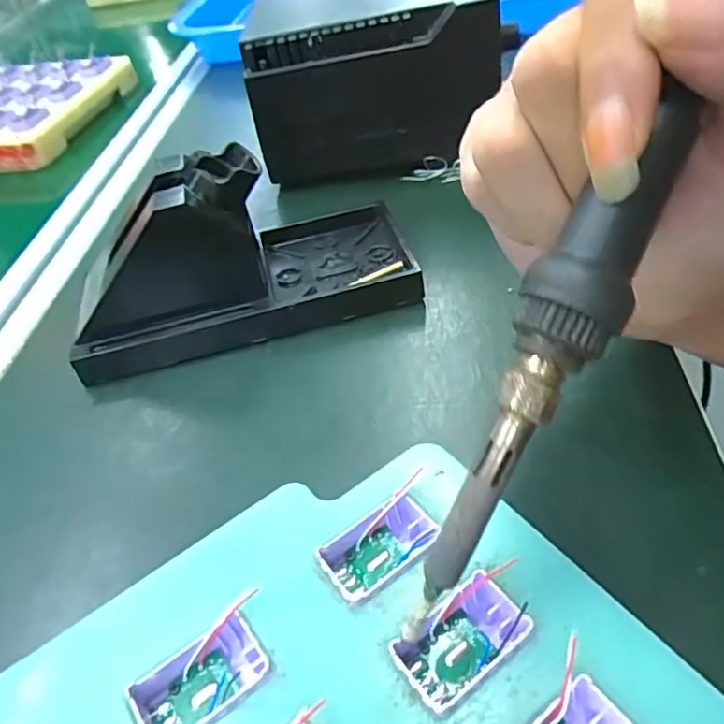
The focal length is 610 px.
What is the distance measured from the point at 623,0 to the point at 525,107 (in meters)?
0.027

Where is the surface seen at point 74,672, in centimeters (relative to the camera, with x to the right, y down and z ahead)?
(-7.1, 7.7, 15.0)

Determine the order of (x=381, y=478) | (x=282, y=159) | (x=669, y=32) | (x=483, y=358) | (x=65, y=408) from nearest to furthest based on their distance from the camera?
(x=669, y=32) < (x=381, y=478) < (x=483, y=358) < (x=65, y=408) < (x=282, y=159)

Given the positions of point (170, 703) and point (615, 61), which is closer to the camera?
point (615, 61)

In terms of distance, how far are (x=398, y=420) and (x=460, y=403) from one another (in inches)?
0.99

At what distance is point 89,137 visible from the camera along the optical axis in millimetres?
529

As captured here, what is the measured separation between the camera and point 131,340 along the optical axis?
0.266m

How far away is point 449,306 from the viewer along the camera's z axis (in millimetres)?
278

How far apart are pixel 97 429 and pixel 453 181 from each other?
23.6cm

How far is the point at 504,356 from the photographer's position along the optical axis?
247 mm

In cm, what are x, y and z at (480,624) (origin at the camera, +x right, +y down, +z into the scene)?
(3.0, 6.7, 15.4)

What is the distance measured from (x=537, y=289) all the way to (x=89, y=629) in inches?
5.58

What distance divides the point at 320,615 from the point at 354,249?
0.647 ft

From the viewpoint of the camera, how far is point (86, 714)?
0.469 feet

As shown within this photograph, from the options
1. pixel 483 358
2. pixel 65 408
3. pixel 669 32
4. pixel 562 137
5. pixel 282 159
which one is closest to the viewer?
pixel 669 32

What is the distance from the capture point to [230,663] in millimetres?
157

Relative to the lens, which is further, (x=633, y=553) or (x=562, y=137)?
(x=633, y=553)

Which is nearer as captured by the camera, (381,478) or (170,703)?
(170,703)

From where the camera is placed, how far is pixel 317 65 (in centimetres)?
32.5

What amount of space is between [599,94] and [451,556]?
0.099 m

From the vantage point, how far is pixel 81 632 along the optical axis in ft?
0.520

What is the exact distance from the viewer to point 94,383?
271mm

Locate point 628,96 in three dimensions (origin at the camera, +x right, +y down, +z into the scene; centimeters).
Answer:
(5.1, -5.1, 11.6)
